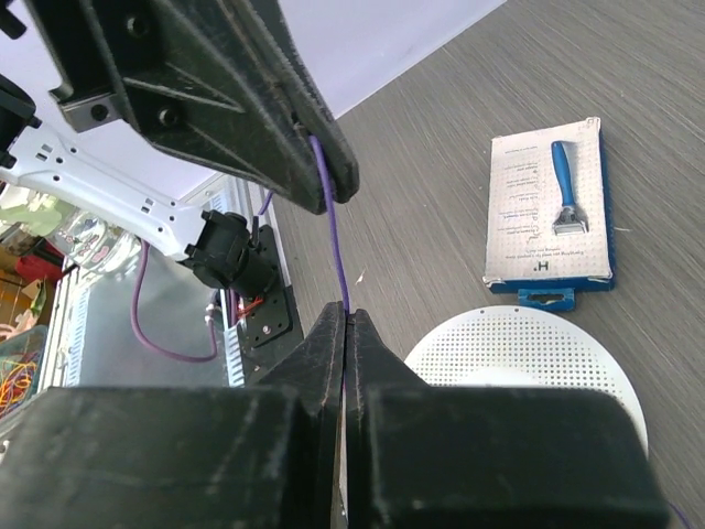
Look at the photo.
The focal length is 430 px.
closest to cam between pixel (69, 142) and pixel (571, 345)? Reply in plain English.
The closer one is pixel (571, 345).

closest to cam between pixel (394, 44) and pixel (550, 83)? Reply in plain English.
The closer one is pixel (550, 83).

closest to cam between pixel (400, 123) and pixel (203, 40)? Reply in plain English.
The closer one is pixel (203, 40).

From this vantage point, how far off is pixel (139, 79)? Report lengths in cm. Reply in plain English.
Looks like 13.8 cm.

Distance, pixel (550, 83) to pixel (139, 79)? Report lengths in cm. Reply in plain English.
Straight line: 54.9 cm.

